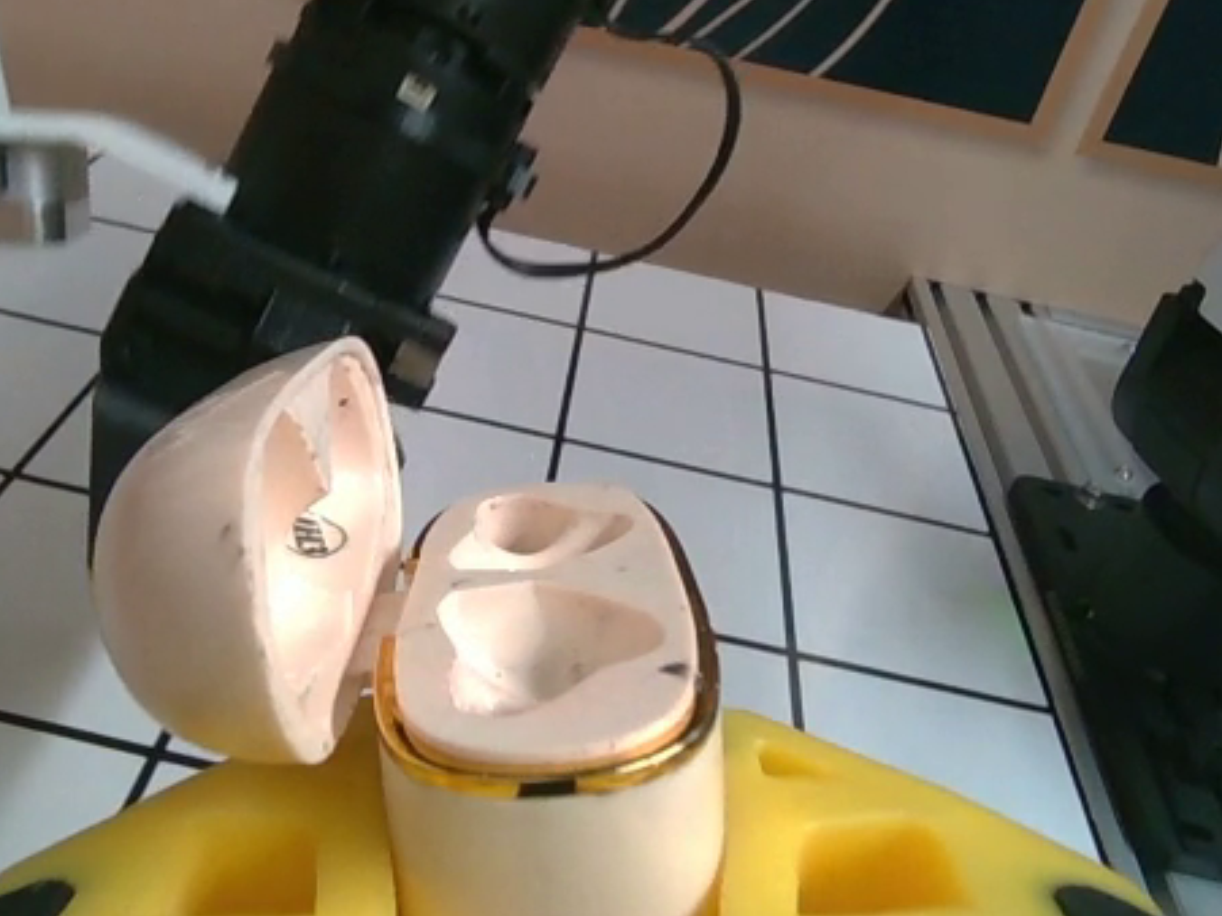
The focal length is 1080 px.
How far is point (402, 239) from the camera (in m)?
0.229
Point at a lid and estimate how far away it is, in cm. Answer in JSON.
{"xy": [247, 543], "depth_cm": 6.3}
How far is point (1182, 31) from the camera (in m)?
0.596
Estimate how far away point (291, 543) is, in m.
0.080
